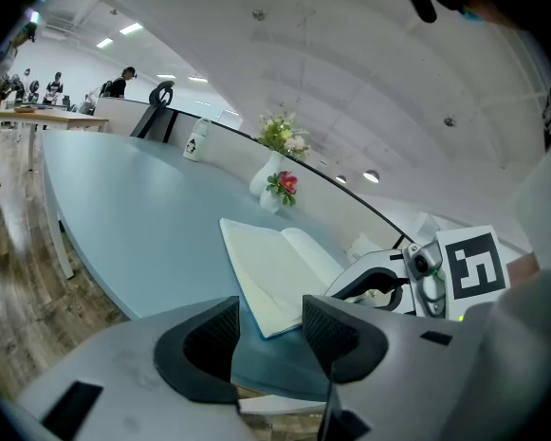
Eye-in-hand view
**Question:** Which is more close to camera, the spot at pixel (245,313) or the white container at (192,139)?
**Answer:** It looks like the spot at pixel (245,313) is nearer.

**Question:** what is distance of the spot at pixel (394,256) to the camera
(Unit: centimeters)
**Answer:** Approximately 14 cm.

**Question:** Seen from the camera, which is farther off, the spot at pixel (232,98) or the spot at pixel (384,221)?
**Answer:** The spot at pixel (232,98) is the more distant one.

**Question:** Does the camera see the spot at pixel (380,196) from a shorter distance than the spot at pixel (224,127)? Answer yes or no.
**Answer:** no

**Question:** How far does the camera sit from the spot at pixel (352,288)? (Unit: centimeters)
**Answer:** The camera is 14 cm from the spot at pixel (352,288).

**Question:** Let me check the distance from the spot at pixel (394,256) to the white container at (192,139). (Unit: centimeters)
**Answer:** roughly 81 cm

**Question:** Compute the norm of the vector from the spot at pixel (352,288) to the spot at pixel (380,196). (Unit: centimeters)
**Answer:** I'd say 522 cm.

